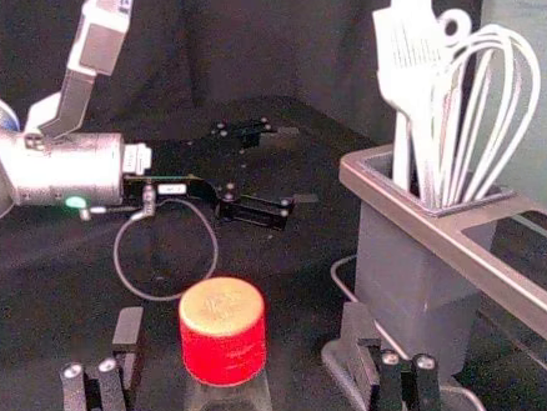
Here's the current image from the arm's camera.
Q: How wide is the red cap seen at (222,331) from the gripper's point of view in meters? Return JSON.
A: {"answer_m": 0.029}
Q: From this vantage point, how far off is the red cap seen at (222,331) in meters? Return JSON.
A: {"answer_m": 0.154}
